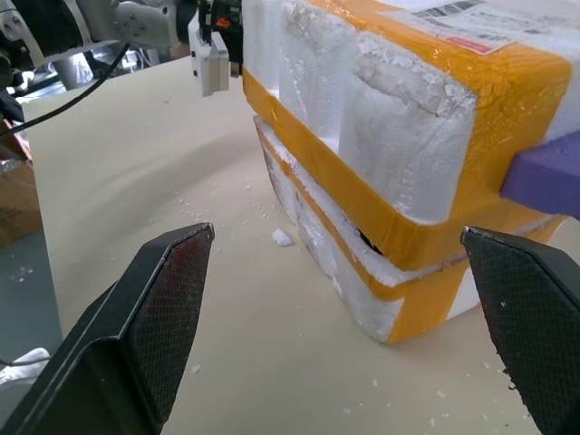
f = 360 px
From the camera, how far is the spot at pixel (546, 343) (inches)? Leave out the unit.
2.7
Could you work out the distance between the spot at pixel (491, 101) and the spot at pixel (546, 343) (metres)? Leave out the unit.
0.077
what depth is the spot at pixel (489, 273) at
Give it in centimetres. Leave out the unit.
8.8
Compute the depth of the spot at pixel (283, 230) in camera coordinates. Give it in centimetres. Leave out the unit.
38.3
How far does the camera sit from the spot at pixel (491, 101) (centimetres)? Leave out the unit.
11.2
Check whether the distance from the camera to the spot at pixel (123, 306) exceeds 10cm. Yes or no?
No
